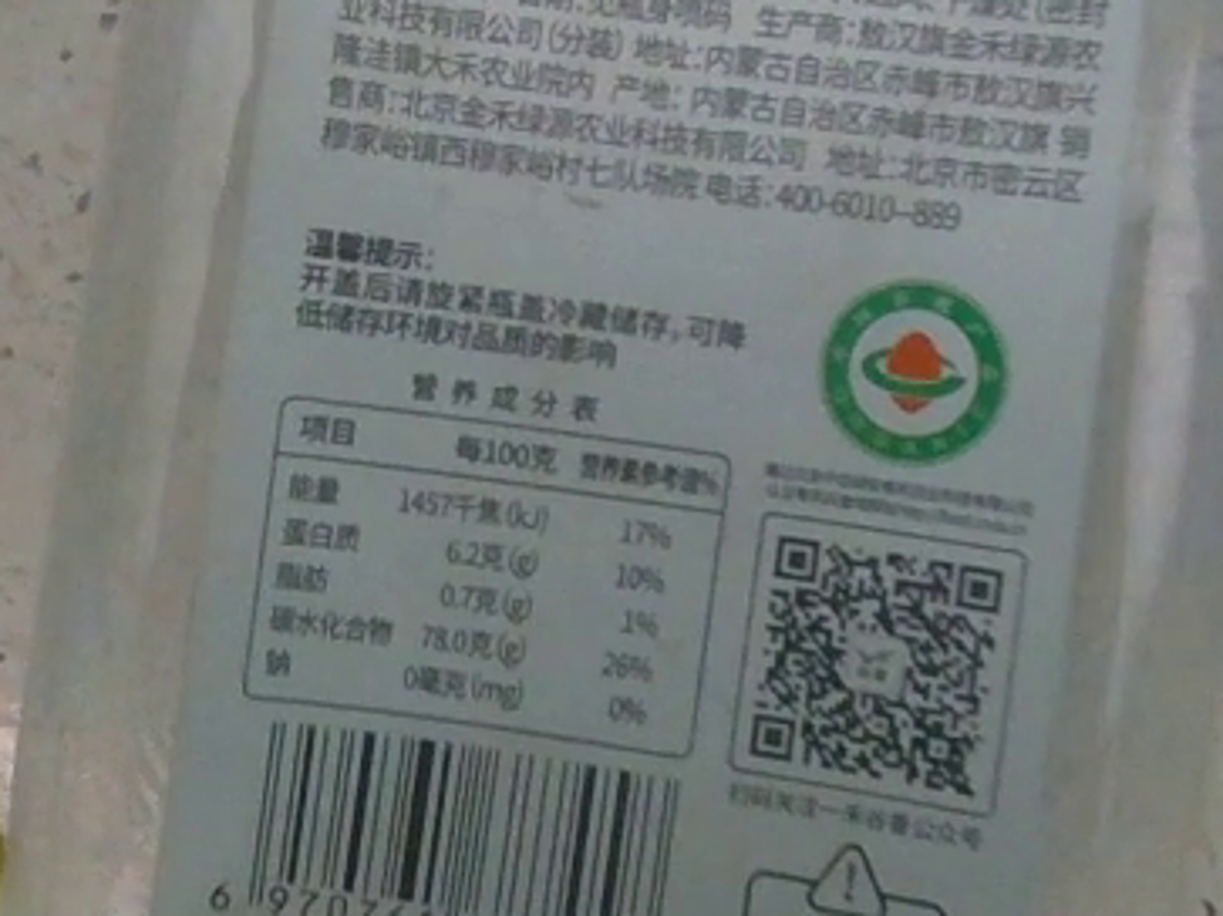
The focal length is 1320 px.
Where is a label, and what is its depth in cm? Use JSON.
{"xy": [688, 190], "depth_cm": 9.2}
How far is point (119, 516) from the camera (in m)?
0.144
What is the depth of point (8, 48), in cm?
14.5
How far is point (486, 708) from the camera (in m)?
0.092
